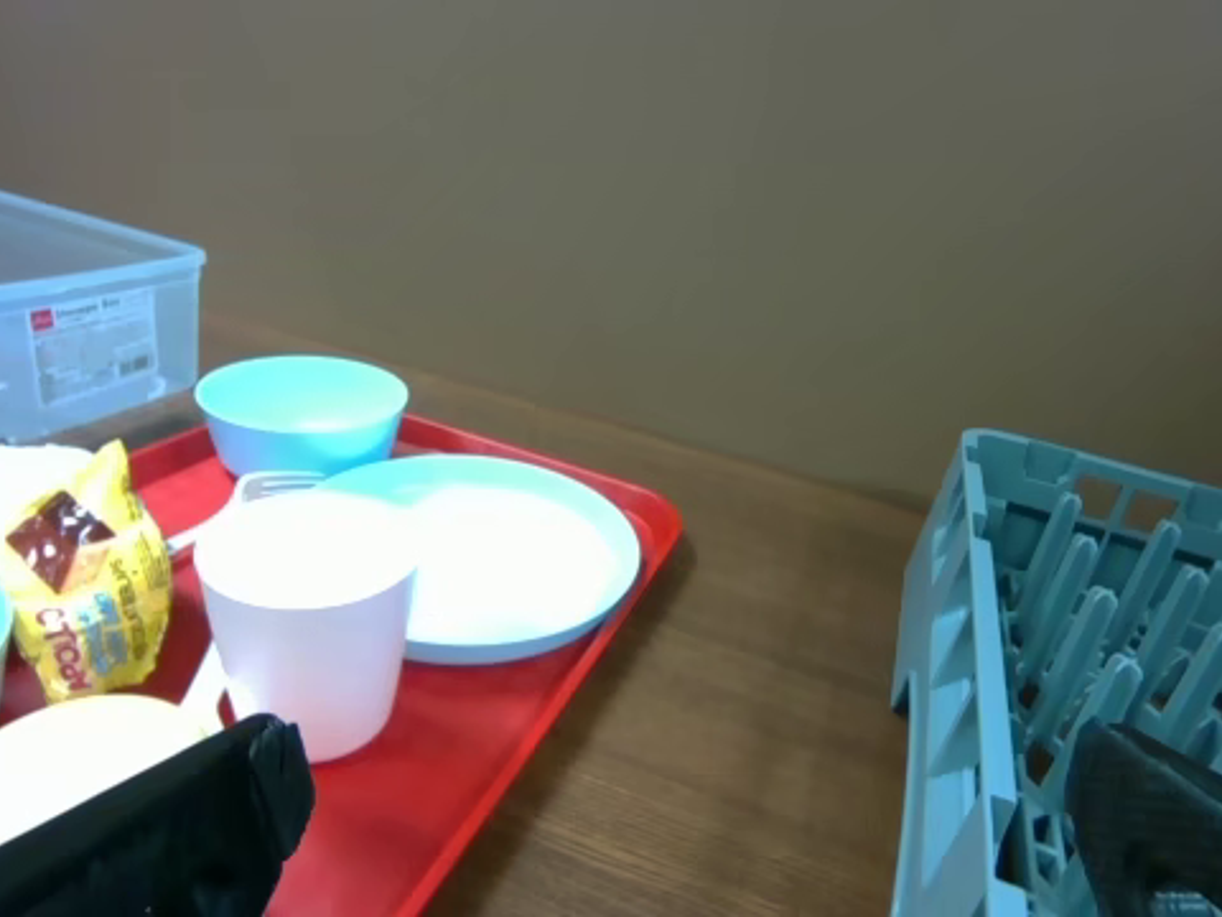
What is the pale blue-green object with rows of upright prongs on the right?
A dish rack

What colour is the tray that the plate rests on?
Red

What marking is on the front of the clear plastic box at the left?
A printed label with a barcode

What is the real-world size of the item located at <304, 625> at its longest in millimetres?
Around 103mm, longest side.

